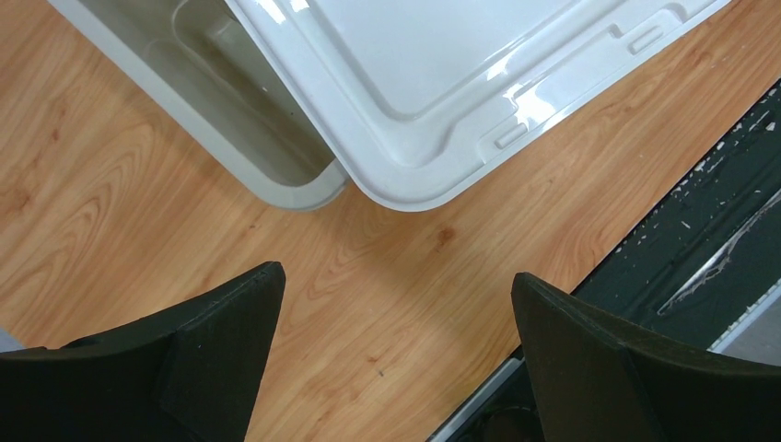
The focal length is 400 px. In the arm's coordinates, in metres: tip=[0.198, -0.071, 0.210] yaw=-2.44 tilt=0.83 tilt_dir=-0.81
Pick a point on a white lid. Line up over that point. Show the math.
White lid: at (429, 82)
Spot straight below the gripper: (412, 235)
Gap right in the picture ≈ 0.012 m
Gap up in the picture ≈ 0.082 m
Picture right, in the arm's axes = (cos(yaw), sin(yaw)) = (cos(-2.44), sin(-2.44)) = (-0.764, -0.645)
Picture up, in the arm's axes = (-sin(yaw), cos(yaw)) = (0.645, -0.764)
Move = gap right · picture right + gap up · picture up = 0.012 · (-0.764, -0.645) + 0.082 · (0.645, -0.764) = (0.044, -0.070) m
Goal = tip + move = (0.198, -0.071) + (0.044, -0.070) = (0.242, -0.141) m
Distance to move = √(0.044² + (-0.070)²) = 0.083 m
Lined up already (within 0.02 m)? 0.083 ≥ 0.02, so no
